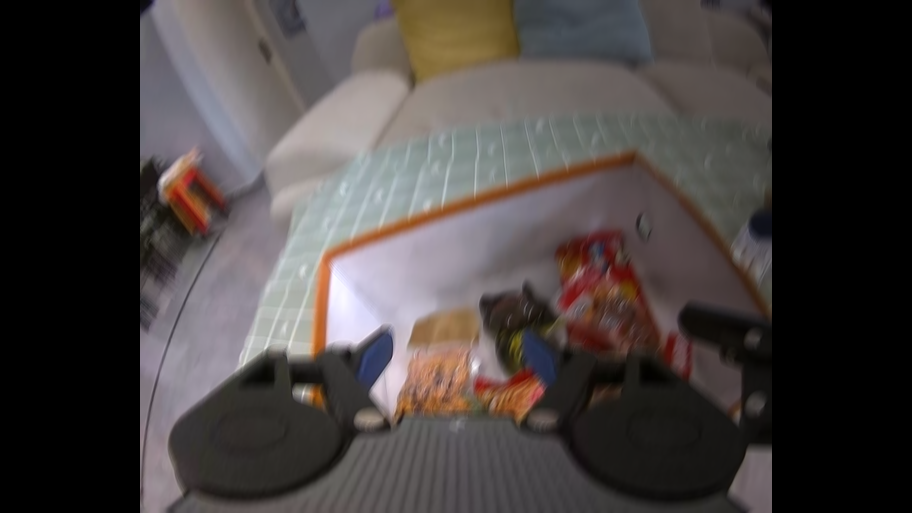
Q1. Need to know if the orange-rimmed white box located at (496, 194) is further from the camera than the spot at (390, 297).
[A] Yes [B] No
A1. B

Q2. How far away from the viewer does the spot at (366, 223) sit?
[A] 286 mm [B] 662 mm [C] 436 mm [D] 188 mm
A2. C

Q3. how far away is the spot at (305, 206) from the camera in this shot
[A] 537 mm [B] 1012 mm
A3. A

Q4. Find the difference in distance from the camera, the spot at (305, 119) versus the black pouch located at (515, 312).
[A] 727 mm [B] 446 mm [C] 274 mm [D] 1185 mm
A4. B

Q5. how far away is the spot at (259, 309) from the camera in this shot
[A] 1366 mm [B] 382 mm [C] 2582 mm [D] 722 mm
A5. B

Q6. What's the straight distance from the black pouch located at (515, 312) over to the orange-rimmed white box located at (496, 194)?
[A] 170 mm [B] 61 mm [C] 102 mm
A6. C

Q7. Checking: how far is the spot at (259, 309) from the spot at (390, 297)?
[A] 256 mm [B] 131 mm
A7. A

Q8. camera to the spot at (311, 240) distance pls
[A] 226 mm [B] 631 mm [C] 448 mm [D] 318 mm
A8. C

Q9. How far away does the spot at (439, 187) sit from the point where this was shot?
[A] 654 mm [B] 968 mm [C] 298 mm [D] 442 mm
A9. D

